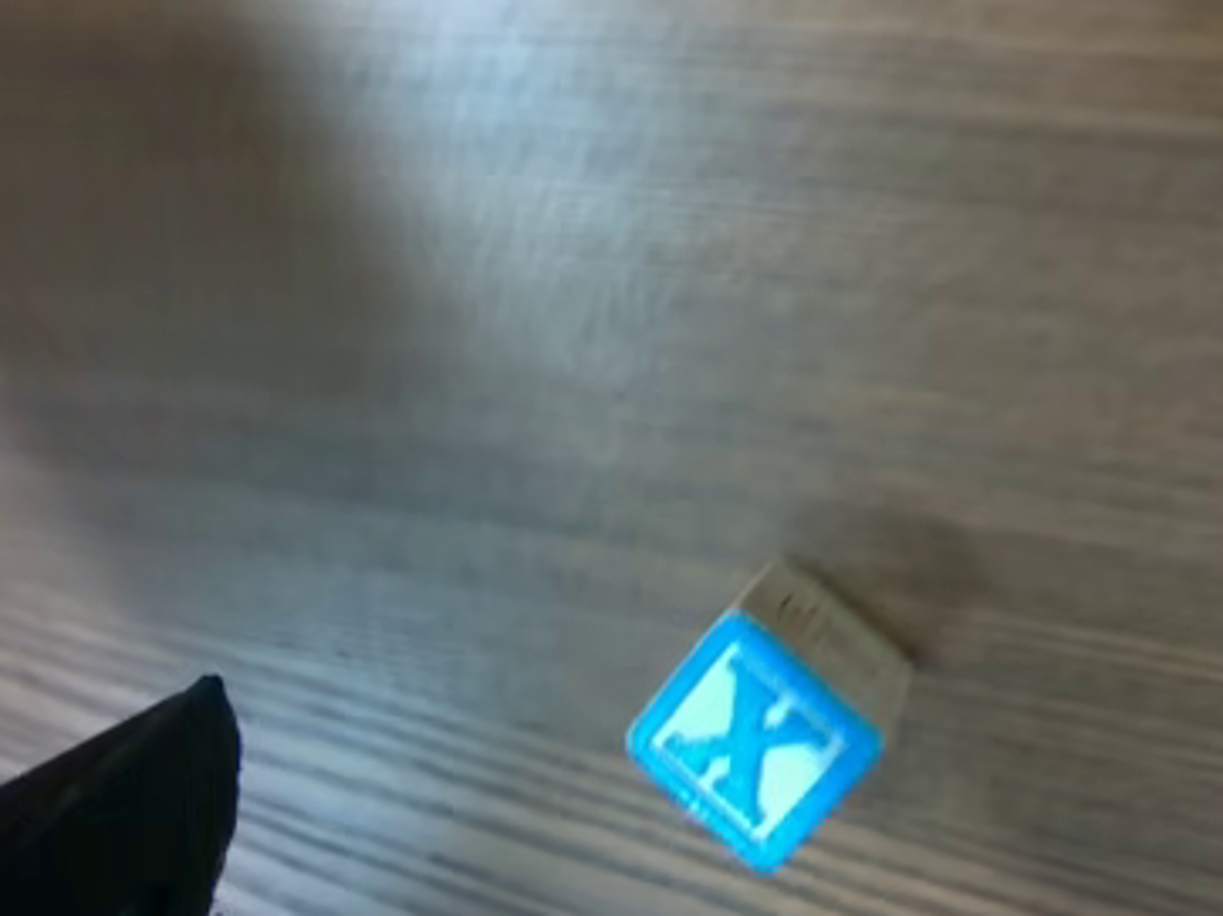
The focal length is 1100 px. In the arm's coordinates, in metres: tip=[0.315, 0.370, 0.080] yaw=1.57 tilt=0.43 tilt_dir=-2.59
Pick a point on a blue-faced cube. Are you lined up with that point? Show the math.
Blue-faced cube: at (758, 738)
Going straight down, the gripper lands at: (895, 526)
Gap right in the picture ≈ -0.015 m
Gap up in the picture ≈ -0.025 m
Picture right, in the arm's axes = (cos(yaw), sin(yaw)) = (cos(1.57), sin(1.57)) = (0.001, 1.000)
Picture up, in the arm's axes = (-sin(yaw), cos(yaw)) = (-1.000, 0.001)
Move = gap right * picture right + gap up * picture up = -0.015 * (0.001, 1.000) + (-0.025) * (-1.000, 0.001) = (0.025, -0.015) m
Target = tip + move = (0.315, 0.370) + (0.025, -0.015) = (0.340, 0.355) m
Distance to move = sqrt(0.025^2 + (-0.015)^2) = 0.029 m
Lined up (within 0.02 m)? 0.029 >= 0.02, so no
